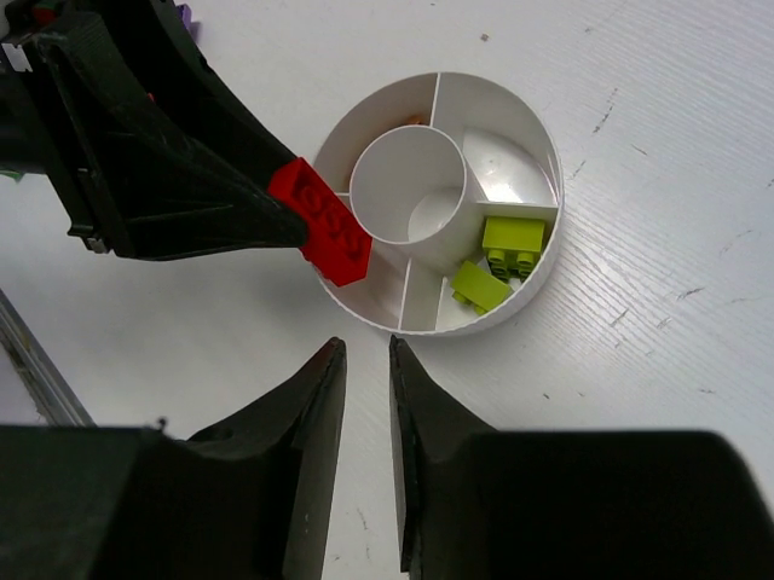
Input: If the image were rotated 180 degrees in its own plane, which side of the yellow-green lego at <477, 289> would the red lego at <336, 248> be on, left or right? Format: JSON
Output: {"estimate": "right"}
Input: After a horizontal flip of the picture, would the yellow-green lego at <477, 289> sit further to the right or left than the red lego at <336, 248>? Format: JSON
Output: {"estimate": "left"}
